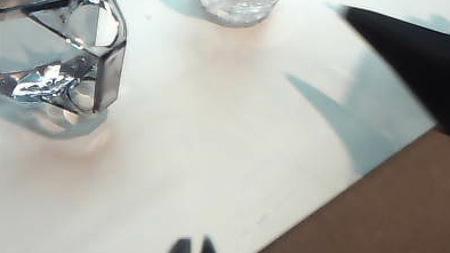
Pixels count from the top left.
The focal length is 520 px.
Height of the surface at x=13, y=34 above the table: 8 centimeters
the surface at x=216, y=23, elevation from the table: 0 centimeters
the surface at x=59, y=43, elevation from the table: 8 centimeters
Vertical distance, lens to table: 29 centimeters
